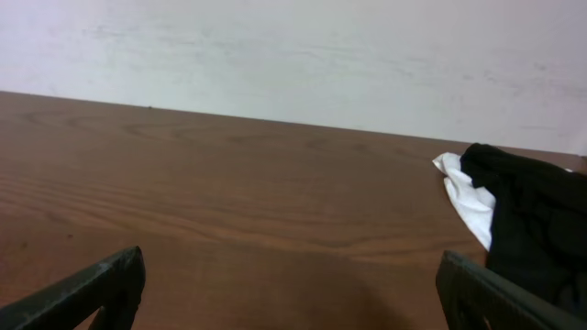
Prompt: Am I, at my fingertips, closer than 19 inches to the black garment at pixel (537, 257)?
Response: Yes.

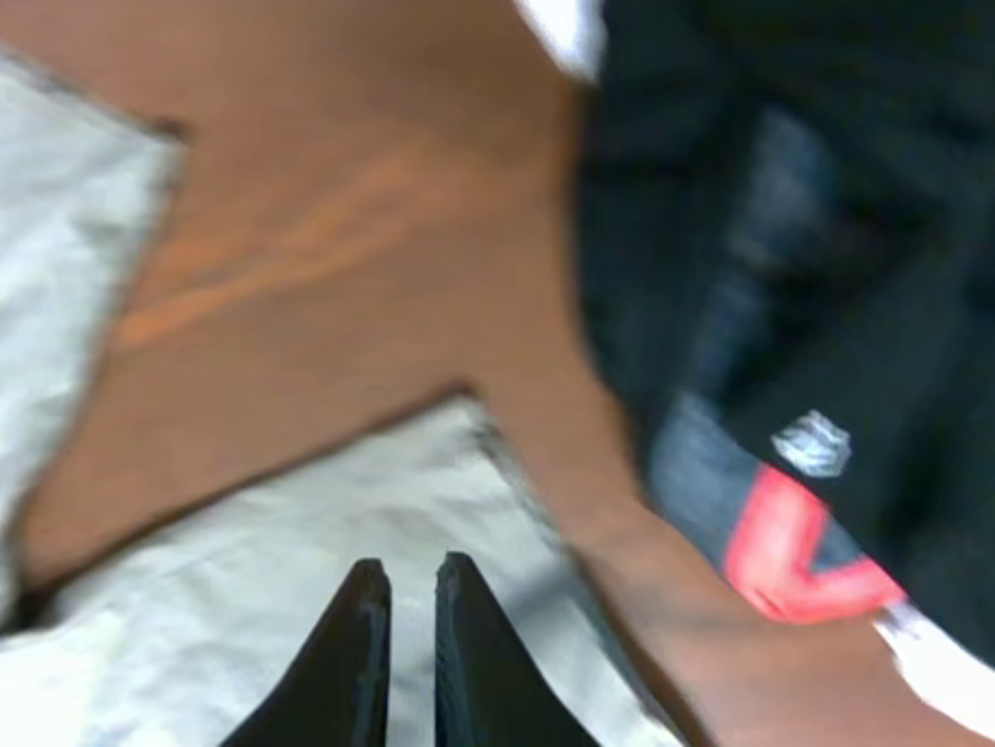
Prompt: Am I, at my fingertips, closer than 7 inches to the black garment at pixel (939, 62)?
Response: No.

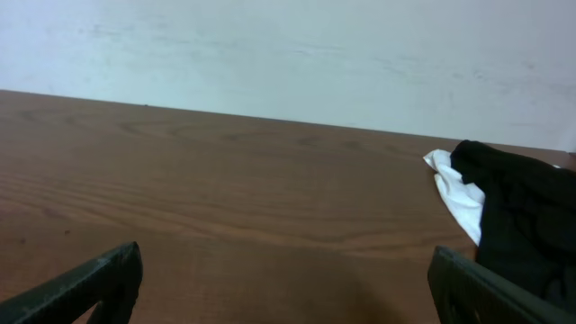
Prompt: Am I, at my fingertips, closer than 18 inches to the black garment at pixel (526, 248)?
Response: Yes.

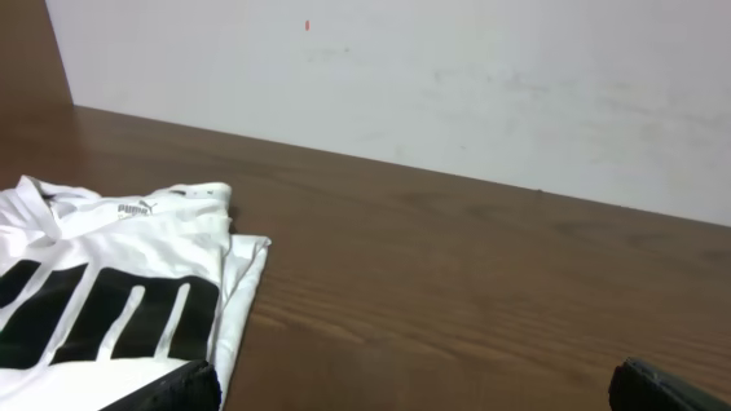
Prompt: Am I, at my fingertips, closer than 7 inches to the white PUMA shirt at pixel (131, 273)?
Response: No.

